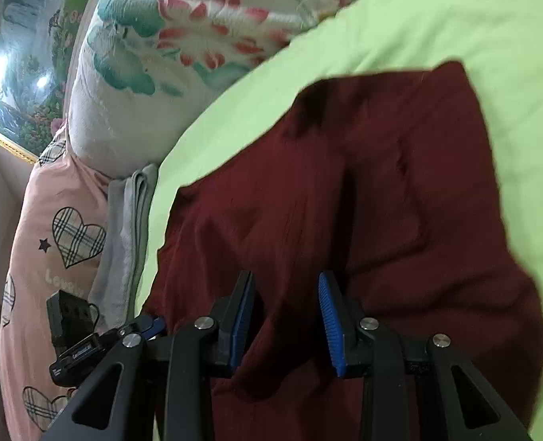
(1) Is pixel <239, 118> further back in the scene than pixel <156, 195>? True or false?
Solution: false
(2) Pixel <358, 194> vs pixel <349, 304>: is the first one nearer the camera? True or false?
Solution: false
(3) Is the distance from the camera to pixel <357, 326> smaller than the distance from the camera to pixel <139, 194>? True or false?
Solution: true
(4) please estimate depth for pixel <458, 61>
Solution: The camera is 4.4 inches from pixel <458, 61>.
